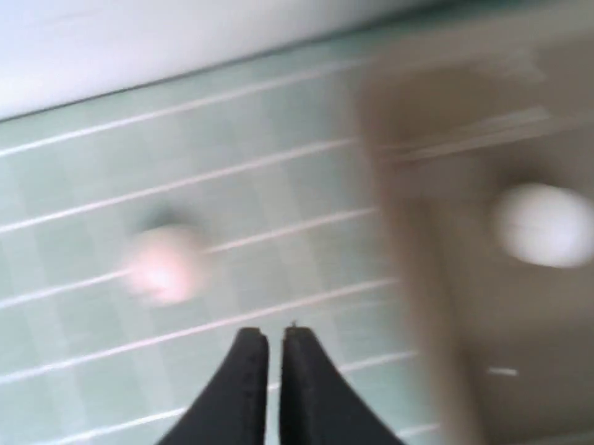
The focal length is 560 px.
Prompt: Can you tell me whether the spot at column 114, row 161 or the spot at column 398, row 70 is closer to the camera?
Response: The spot at column 398, row 70.

Prompt: Tell me how far into the scene the spot at column 67, row 250 sits, measured from the camera.
Response: 11.2 inches.

Prompt: please estimate depth for the spot at column 393, row 402
Response: 11.2 inches.

